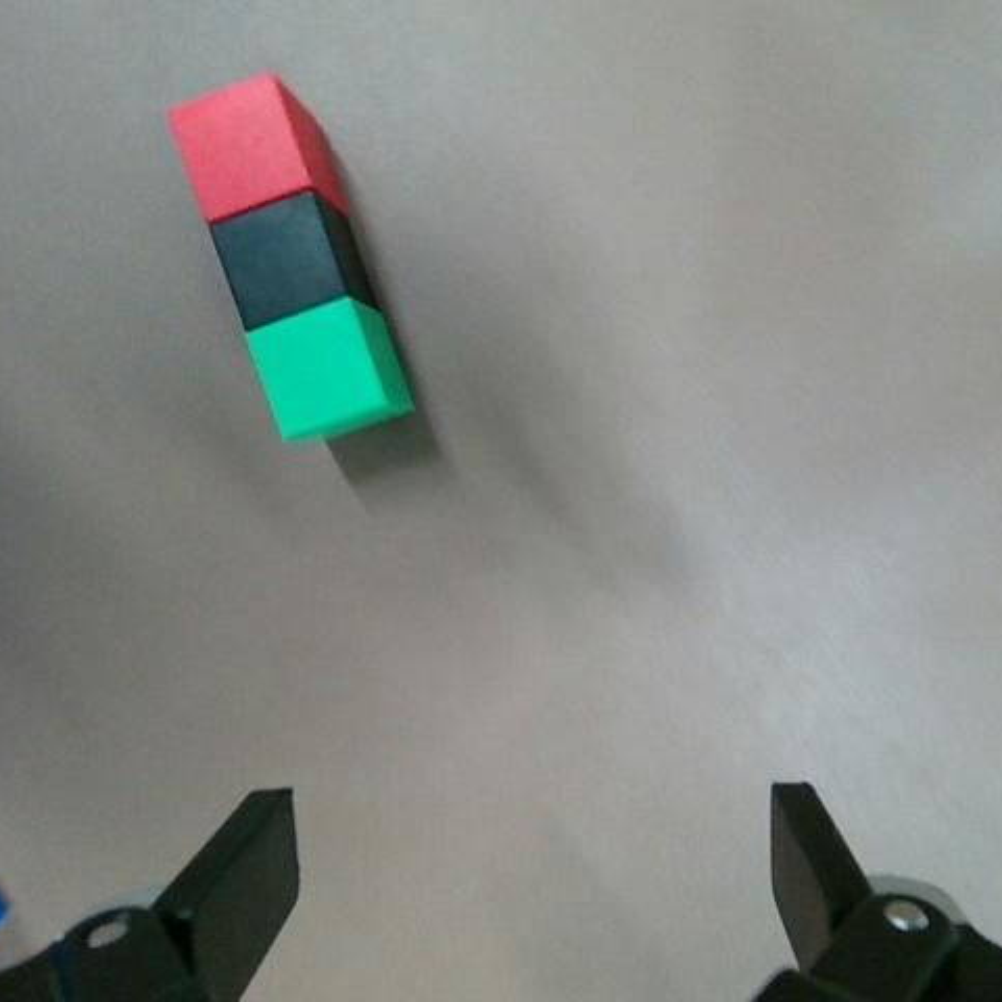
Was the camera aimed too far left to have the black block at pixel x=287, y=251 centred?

no

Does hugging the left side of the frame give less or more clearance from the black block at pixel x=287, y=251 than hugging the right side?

less

